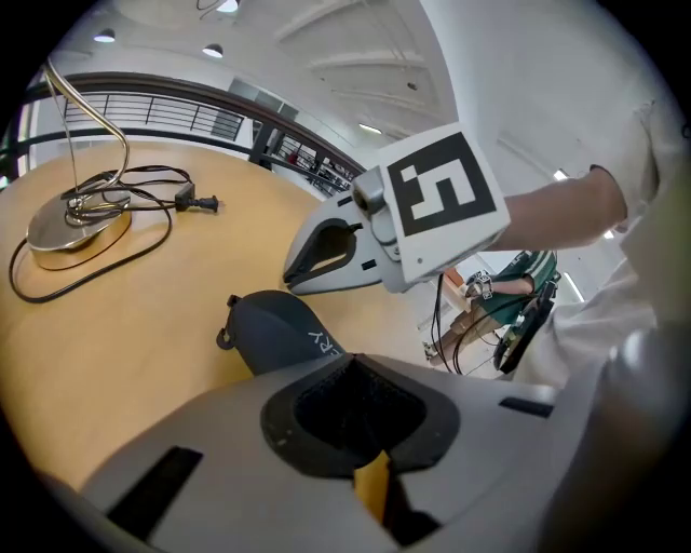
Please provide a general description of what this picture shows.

A fisheye view shows hand-held grippers at a wooden table bearing a dark grey object with light lettering and a metallic lamp-like stand with a black cord, while people stand nearby in a bright indoor space with a white ceiling.

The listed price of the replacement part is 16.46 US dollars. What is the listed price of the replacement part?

The listed price of the replacement part is 16.46 US dollars.

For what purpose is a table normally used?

A table is normally used to provide a flat surface on which objects may be placed.

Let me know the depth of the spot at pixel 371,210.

About 11.4 cm from the camera.

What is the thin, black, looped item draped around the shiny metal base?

It is an electrical power cord.

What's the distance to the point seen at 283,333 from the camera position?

Roughly 10.4 cm from the viewpoint.

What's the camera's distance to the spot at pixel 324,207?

Roughly 15.3 cm from the viewpoint.

